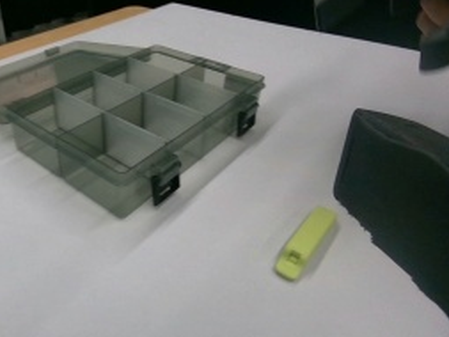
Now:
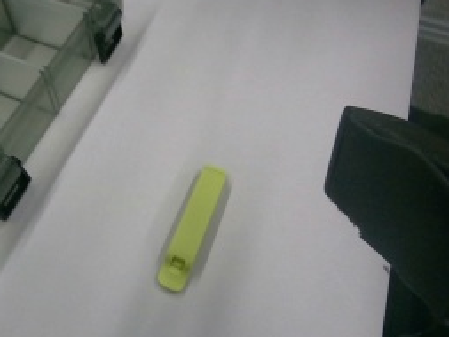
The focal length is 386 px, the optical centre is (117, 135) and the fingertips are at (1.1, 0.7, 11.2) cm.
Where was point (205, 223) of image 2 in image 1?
[318, 236]
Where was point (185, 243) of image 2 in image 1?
[301, 245]
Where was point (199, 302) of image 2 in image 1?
[310, 291]
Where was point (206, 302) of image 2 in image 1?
[317, 293]
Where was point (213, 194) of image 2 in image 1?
[325, 221]
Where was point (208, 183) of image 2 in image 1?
[320, 214]
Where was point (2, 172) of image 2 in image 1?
[170, 164]
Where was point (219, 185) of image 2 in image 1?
[329, 219]
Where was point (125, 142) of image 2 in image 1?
[251, 184]
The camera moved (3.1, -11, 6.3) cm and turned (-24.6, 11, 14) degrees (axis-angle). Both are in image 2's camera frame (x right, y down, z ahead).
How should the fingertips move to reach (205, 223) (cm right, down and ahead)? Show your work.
Match in image 1: (318, 236)
Lens distortion: small
Corrected for the turn = (318, 236) rotated by (24.6, -11, -14) degrees = (229, 28)
Parallax in y = 28 − 223 = -195 px
Pixels from centre = 28 − 135 = -107 px
Depth = (focal length × move down − pixels from centre × move ahead) / parallax = (386 × (-11) − (-107) × 6.3) / (-195) = (-4246 − (-674.1)) / (-195) = -3571.9 / (-195) = 18.3 cm
Right of the camera = (x − centre x) × depth / focal length = (205 − 117) × 18.3 / 386 = 4.2 cm
Down from the camera = (y − centre y) × depth / focal length = (223 − 135) × 18.3 / 386 = 4.2 cm
From the fingertips = (right, down, depth) − fingertips = (4.2, 4.2, 18.3) − (1.1, 0.7, 11.2) = (3.1, 3.5, 7.1) cm
Between the fingers? no
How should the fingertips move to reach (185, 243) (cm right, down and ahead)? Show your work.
Match in image 1: (301, 245)
Lens distortion: small
Corrected for the turn = (301, 245) rotated by (24.6, -11, -14) degrees = (215, 40)
Parallax in y = 40 − 243 = -203 px
Pixels from centre = 40 − 135 = -95 px
Depth = (focal length × move down − pixels from centre × move ahead) / parallax = (386 × (-11) − (-95) × 6.3) / (-203) = (-4246 − (-598.5)) / (-203) = -3647.5 / (-203) = 18.0 cm
Right of the camera = (x − centre x) × depth / focal length = (185 − 117) × 18.0 / 386 = 3.2 cm
Down from the camera = (y − centre y) × depth / focal length = (243 − 135) × 18.0 / 386 = 5.0 cm
From the fingertips = (right, down, depth) − fingertips = (3.2, 5.0, 18.0) − (1.1, 0.7, 11.2) = (2.1, 4.3, 6.8) cm
Between the fingers? no
